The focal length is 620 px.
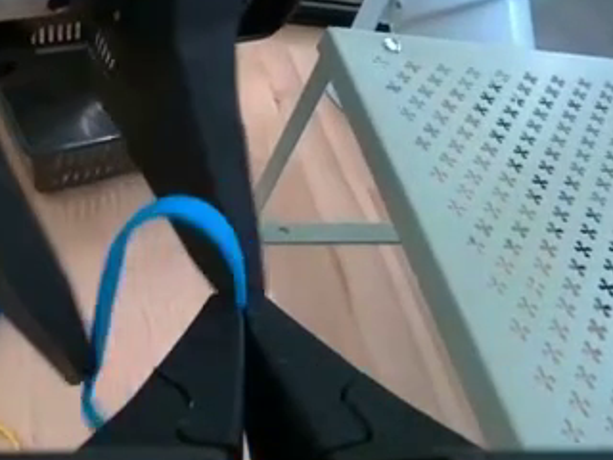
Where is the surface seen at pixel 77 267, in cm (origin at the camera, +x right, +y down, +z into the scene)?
(-12.8, 2.1, 33.3)

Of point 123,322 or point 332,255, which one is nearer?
point 123,322

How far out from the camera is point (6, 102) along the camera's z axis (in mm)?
354

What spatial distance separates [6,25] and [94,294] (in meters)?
0.21

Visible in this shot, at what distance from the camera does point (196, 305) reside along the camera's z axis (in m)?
0.35

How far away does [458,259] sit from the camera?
0.22 meters

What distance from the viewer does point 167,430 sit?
0.06 meters

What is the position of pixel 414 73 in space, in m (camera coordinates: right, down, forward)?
(0.045, -0.068, 0.283)

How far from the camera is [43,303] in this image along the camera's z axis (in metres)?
0.10

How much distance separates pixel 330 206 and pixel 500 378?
0.833 ft

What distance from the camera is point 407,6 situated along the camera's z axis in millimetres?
433

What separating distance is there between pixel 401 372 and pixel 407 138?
0.560 feet

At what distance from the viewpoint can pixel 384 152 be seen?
244 mm

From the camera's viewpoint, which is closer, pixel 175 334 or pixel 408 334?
pixel 175 334

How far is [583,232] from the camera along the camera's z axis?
0.835 feet

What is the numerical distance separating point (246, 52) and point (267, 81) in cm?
3.7

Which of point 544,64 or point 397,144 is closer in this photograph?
point 397,144
